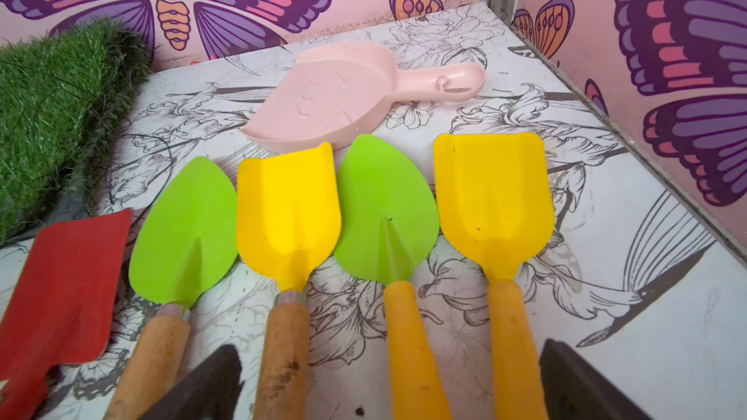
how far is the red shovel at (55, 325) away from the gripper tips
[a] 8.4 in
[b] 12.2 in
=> [a] 8.4 in
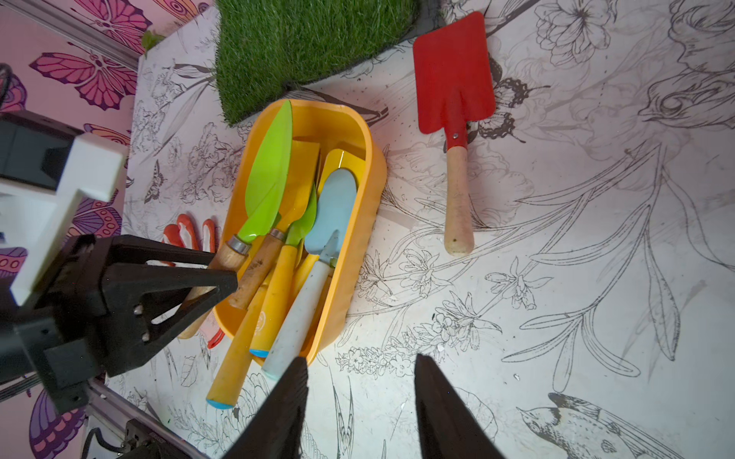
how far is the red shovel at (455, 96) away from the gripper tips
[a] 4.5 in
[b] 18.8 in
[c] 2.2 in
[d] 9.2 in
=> [d] 9.2 in
